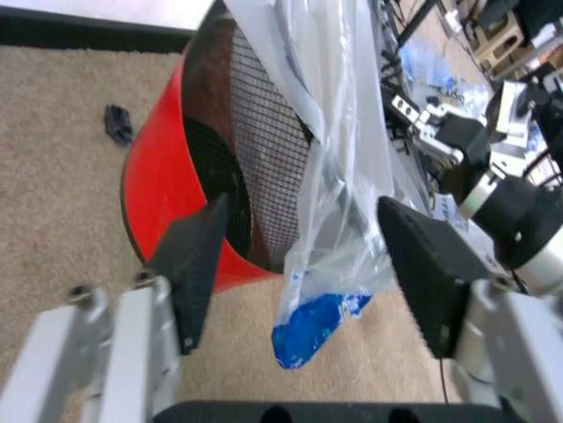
> Which is farther out, the trash bin at (189, 189) or point (110, 234)?
point (110, 234)
> Which of point (335, 232) and point (85, 139) is the camera farther from?
point (85, 139)
> Estimate the camera's range to point (307, 113).
139 mm
